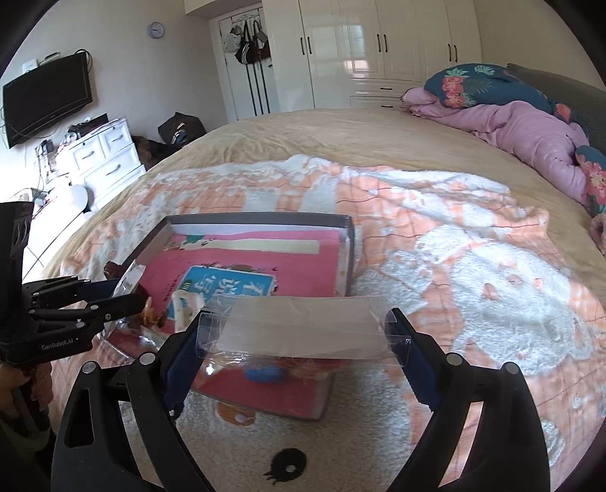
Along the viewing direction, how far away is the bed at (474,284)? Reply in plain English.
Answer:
Roughly 8.5 in.
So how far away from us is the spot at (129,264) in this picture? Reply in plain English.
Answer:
Estimated at 10.7 in.
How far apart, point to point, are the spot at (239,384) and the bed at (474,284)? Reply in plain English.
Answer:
approx 10.7 in
